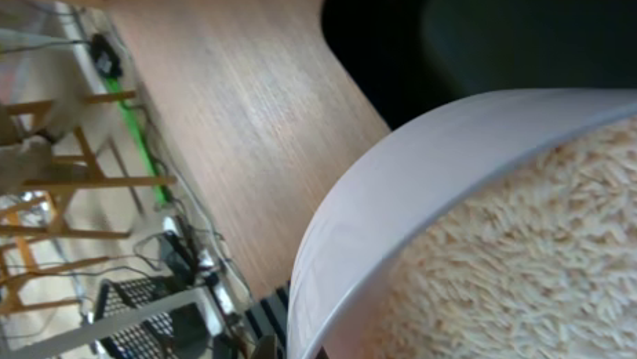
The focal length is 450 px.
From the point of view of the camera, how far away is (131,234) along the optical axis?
185.7 cm

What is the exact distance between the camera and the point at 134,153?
1.839 meters

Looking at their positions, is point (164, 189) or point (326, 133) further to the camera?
point (164, 189)

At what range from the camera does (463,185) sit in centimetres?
6.9

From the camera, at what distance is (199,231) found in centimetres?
160.8

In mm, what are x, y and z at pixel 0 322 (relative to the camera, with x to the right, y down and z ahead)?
(-1869, 837, 2481)

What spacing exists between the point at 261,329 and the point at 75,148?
57.62 inches

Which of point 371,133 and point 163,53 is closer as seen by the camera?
point 371,133

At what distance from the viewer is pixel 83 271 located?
6.380 feet

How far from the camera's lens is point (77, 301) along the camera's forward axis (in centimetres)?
199.2

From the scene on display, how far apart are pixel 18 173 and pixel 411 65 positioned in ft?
4.096

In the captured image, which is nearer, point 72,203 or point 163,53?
point 163,53

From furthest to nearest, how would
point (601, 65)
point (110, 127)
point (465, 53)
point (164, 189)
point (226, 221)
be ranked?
point (110, 127)
point (164, 189)
point (226, 221)
point (465, 53)
point (601, 65)

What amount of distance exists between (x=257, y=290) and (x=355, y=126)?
5.90 inches

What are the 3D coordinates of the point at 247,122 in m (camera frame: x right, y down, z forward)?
(-0.053, -0.042, 0.333)

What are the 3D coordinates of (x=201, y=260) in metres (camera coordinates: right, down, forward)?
(-0.428, 0.295, 1.611)

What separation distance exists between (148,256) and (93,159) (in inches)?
18.42

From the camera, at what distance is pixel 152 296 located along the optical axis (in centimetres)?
164.1

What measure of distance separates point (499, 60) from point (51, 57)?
226.5 cm

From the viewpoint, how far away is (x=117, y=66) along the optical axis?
73.22 inches

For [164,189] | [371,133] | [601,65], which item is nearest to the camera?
[601,65]

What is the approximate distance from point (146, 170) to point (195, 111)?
1549 mm

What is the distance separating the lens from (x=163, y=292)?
1636 millimetres
